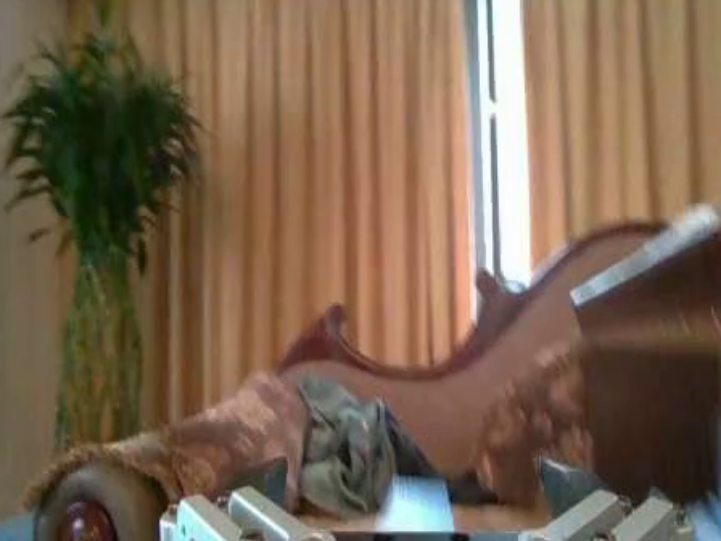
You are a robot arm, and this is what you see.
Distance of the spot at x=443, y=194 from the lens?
around 2.46 m
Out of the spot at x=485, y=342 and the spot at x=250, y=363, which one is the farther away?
the spot at x=250, y=363
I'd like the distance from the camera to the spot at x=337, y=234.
around 2.65 m
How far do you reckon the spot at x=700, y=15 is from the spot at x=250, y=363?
around 2.44 m
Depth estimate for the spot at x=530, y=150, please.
around 2.41 m
